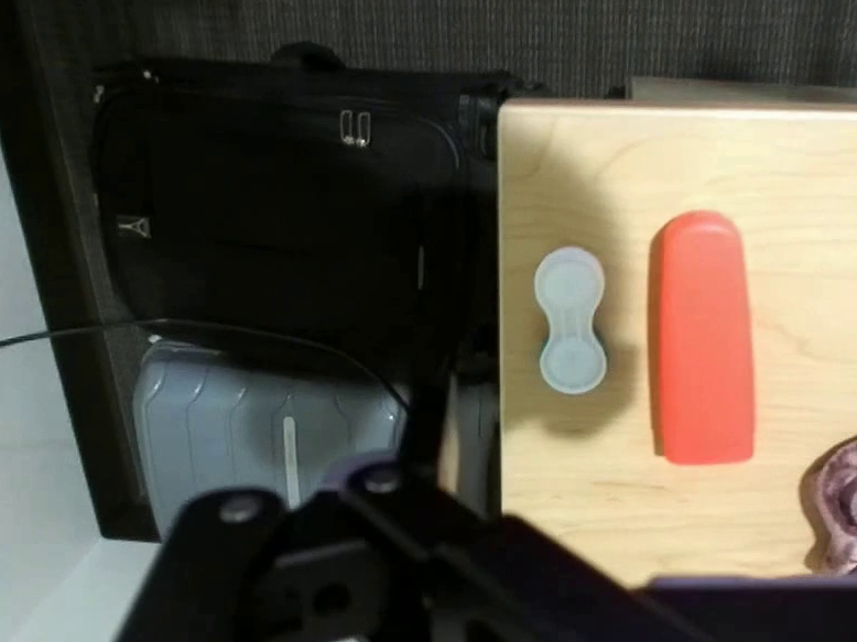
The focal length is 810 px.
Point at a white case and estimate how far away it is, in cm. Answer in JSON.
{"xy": [570, 321], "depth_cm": 35.2}
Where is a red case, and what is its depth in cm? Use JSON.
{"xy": [707, 341], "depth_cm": 34.4}
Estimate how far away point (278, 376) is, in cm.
106.1
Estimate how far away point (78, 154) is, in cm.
118.8
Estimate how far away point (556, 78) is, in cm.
107.8
